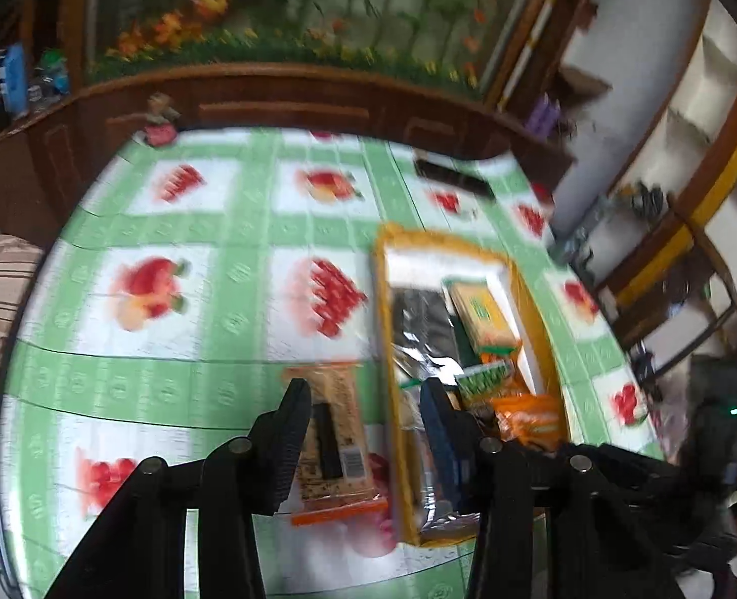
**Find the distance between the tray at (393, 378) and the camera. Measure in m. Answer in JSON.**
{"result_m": 0.219}

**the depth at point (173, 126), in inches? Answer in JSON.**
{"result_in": 15.2}

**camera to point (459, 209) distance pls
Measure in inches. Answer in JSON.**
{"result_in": 18.8}

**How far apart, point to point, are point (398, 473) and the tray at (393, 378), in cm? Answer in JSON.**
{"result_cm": 6.9}

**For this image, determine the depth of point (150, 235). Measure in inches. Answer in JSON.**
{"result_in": 11.4}

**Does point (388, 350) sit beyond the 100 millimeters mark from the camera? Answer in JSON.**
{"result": true}

